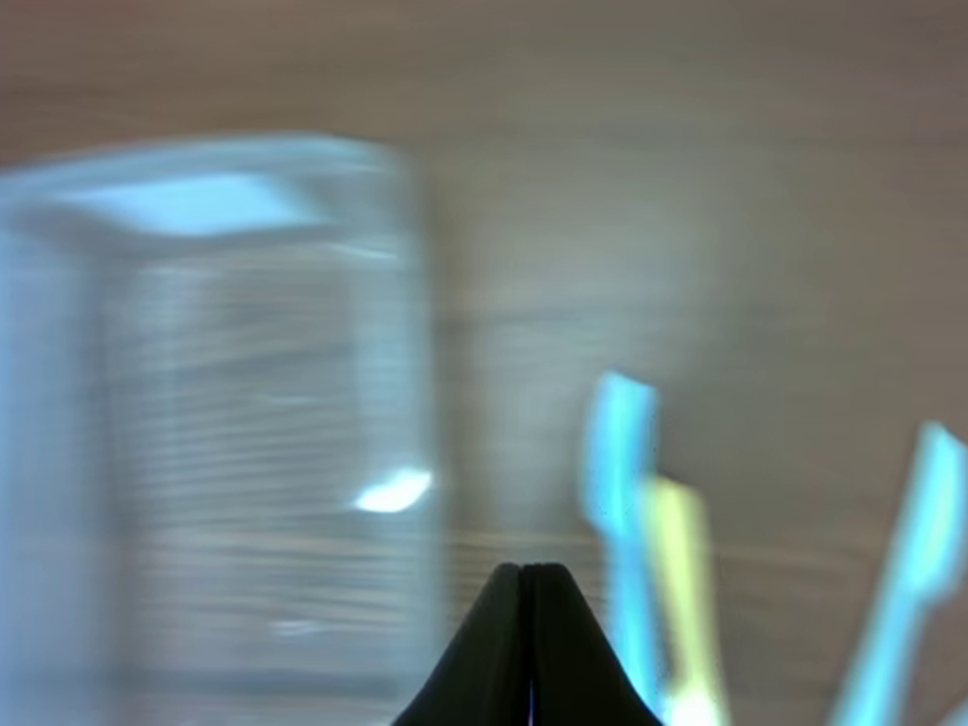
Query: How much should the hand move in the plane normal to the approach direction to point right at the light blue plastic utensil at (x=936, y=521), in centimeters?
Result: Aligning the claw with the light blue plastic utensil at (x=936, y=521) in gripper coordinates takes 20.0 centimeters to the right and 13.0 centimeters down.
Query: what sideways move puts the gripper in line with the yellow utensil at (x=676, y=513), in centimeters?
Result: 7.7 centimeters to the right to line up with the yellow utensil at (x=676, y=513).
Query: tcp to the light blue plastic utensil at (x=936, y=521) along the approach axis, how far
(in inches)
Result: Estimated 7.2 inches.
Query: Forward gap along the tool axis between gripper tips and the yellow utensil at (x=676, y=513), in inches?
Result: About 7.7 inches along the axis.
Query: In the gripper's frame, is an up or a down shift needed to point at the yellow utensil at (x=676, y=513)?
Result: To aim directly at the yellow utensil at (x=676, y=513), the end effector must shift, in its own frame, down.
